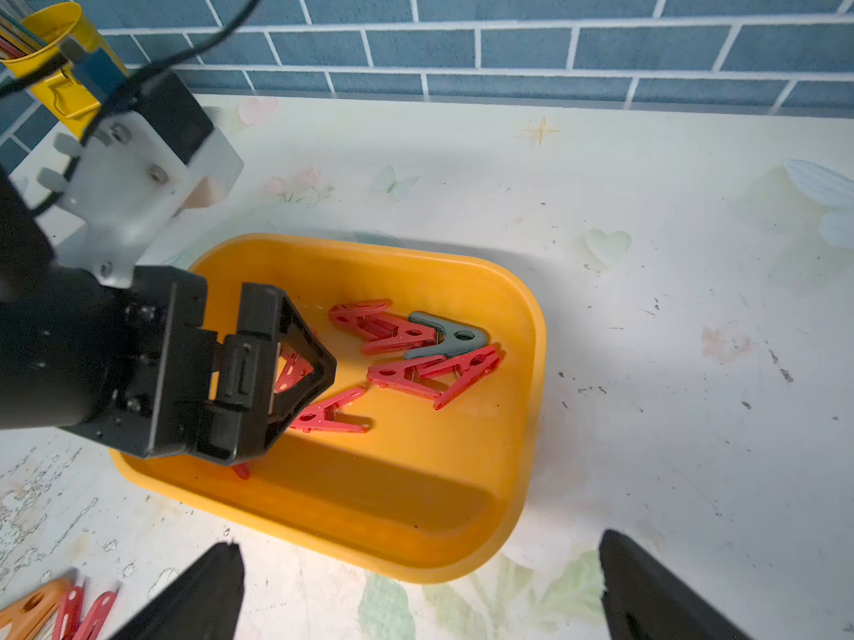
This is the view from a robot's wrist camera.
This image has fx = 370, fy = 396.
Compared with the spot now at the image centre, does the red clothespin near (73, 637) slip out of the picture later or earlier when the camera turns right? earlier
If I put my fingers on the left side of the grey clothespin near (462, 337), from the camera's view, are they between the grey clothespin near (462, 337) and the red clothespin near (73, 637)? yes
